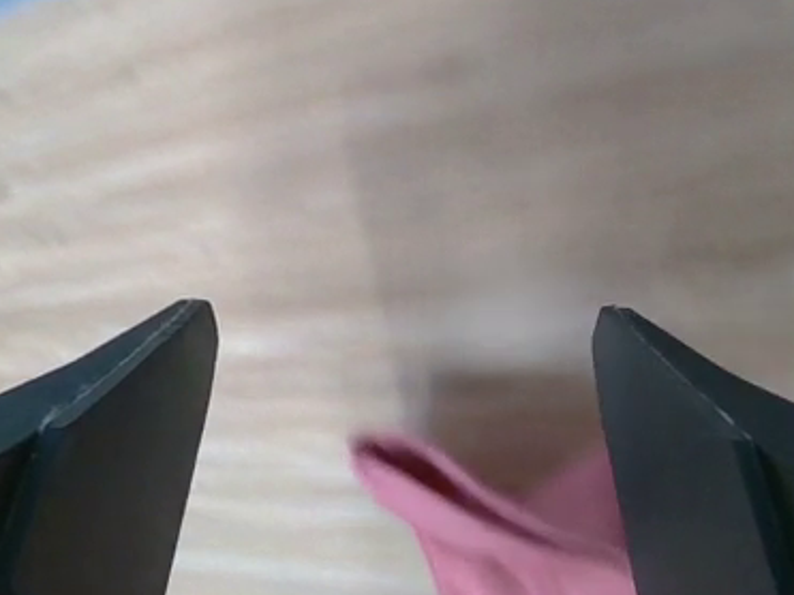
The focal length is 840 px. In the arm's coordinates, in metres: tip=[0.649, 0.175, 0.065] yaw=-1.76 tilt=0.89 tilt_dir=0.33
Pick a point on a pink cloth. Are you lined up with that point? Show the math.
Pink cloth: pixel (531, 576)
Where the gripper would land if lowered vertically: (493, 287)
Offset right in the picture ≈ 0.010 m
Offset up in the picture ≈ -0.065 m
Picture right, in the arm's axes = (cos(yaw), sin(yaw)) = (cos(-1.76), sin(-1.76)) = (-0.188, -0.982)
Picture up, in the arm's axes = (-sin(yaw), cos(yaw)) = (0.982, -0.188)
Move = offset right * picture right + offset up * picture up = 0.010 * (-0.188, -0.982) + (-0.065) * (0.982, -0.188) = (-0.066, 0.002) m
Goal = tip + move = (0.649, 0.175) + (-0.066, 0.002) = (0.583, 0.177) m
Length of the move = sqrt((-0.066)^2 + 0.002^2) = 0.066 m
Lined up (within 0.02 m)? 0.066 >= 0.02, so no
